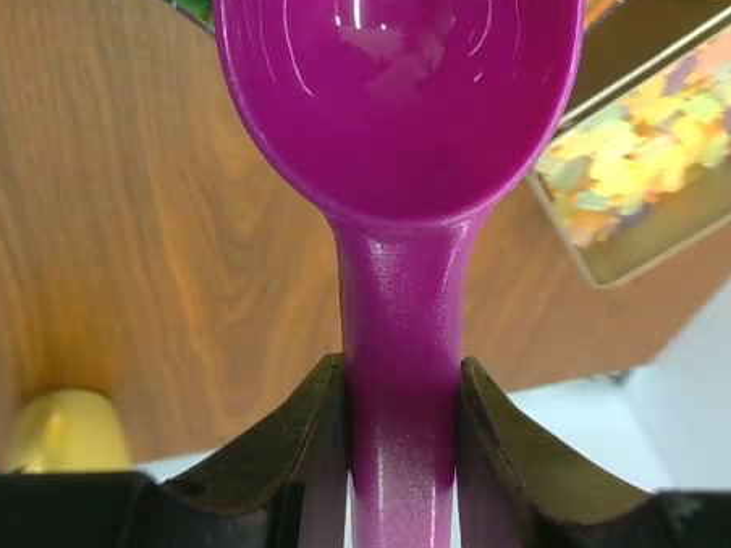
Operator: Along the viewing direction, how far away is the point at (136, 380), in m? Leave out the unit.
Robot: 0.471
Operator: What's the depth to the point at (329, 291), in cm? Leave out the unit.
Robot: 45.8
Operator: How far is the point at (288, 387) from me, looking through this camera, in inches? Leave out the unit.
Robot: 21.4
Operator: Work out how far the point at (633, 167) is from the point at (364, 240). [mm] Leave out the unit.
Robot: 379
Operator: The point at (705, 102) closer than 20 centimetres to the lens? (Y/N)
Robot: N
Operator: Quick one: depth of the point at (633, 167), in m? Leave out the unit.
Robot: 0.432
